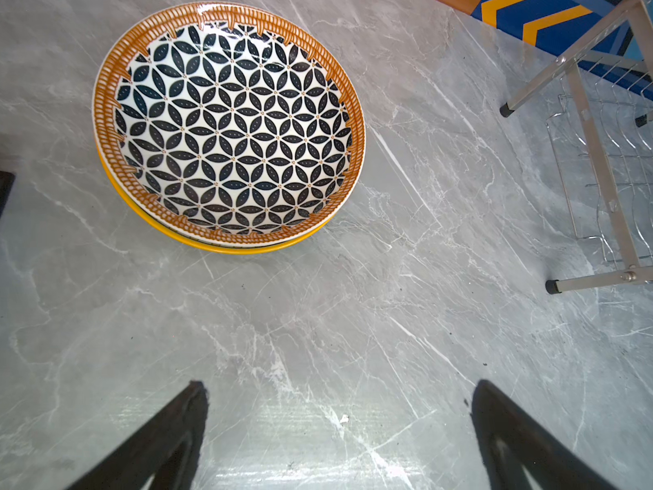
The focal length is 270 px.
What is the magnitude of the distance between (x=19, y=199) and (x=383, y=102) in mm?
337

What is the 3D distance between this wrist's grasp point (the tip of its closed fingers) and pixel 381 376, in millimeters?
173

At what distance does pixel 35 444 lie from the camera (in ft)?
0.63

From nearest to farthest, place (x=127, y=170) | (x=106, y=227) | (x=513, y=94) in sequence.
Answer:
(x=127, y=170), (x=106, y=227), (x=513, y=94)

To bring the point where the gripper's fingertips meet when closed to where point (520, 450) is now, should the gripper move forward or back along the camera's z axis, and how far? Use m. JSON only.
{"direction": "back", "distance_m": 0.024}

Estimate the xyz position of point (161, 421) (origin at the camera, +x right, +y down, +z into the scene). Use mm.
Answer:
(-43, 44, 76)

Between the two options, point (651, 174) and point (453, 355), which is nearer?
point (453, 355)

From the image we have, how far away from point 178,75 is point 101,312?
0.622 ft

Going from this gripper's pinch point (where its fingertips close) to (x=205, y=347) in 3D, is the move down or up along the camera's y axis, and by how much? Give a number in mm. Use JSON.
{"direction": "down", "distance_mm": 27}

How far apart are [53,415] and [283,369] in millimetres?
151

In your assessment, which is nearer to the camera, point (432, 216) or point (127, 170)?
point (127, 170)

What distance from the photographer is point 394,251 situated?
0.28 metres

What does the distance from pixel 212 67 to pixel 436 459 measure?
39.2cm

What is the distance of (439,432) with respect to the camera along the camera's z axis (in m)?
0.25

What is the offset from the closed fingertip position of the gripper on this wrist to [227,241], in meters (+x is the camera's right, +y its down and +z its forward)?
(-0.074, -0.051, 0.101)

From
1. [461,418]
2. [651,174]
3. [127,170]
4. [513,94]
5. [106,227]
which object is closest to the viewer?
[127,170]

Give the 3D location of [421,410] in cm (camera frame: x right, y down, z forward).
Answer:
(8.9, 14.4, 25.3)

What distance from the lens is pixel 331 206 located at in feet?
0.75

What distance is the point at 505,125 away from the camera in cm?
36.2

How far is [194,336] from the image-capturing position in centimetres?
22.4

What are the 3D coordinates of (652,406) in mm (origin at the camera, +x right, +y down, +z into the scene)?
(408, 188, 321)

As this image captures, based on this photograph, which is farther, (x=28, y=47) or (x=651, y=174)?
(x=651, y=174)

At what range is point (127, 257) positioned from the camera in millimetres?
225

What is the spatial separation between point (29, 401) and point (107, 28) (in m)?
0.29

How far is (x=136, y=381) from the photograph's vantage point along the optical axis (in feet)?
0.69

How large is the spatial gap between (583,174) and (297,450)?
50.1cm

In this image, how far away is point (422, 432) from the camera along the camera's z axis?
24.9 cm
